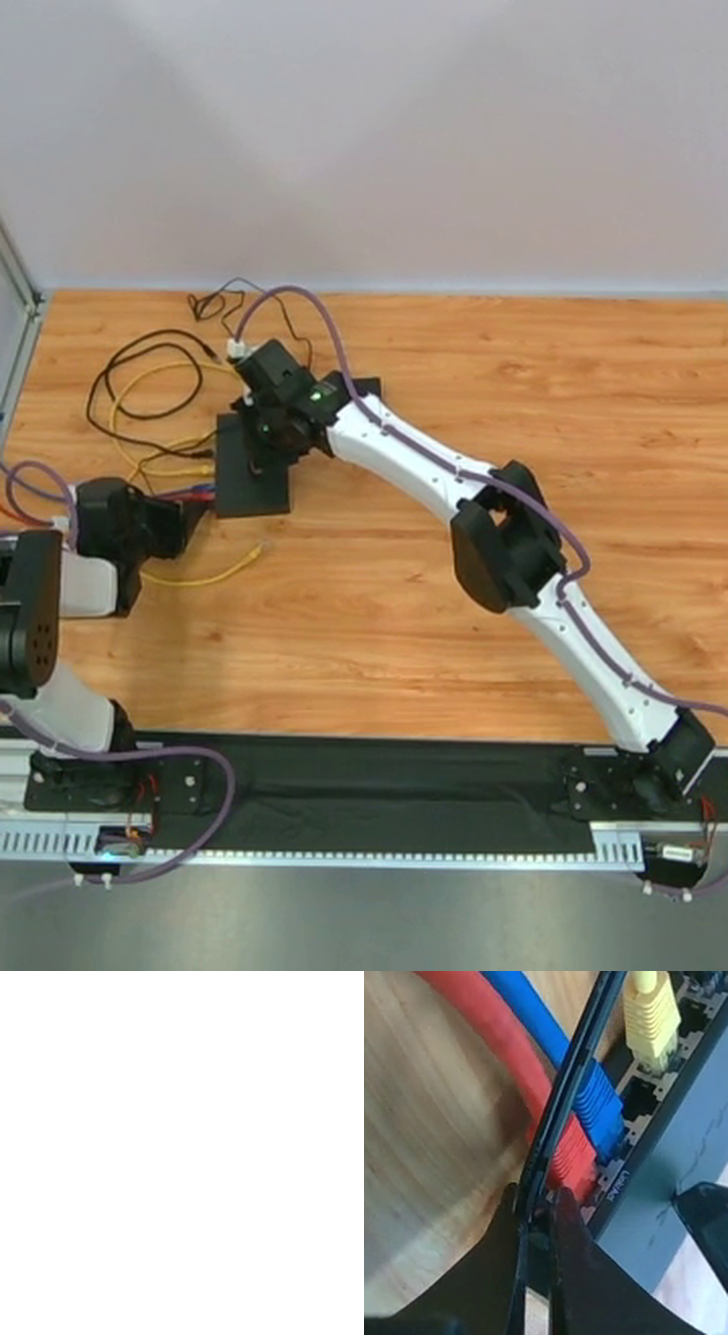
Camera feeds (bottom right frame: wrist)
The z-distance from the camera to point (x=403, y=976) is 103 millimetres.
Looking through the camera, point (x=700, y=1214) is about 204 millimetres away.
From the viewpoint of this photo, point (x=699, y=1223) is 204 millimetres away.
The segment joining point (x=452, y=1145) and point (x=473, y=1080) has a length of 15 millimetres.
The 3D distance between point (x=675, y=1009) and point (x=700, y=1214) comes to 72 millimetres.
The depth offset of point (x=675, y=1009) relative to point (x=473, y=1080) is 29 millimetres.
The segment joining point (x=575, y=1114) and point (x=699, y=1223) has a length of 81 millimetres.
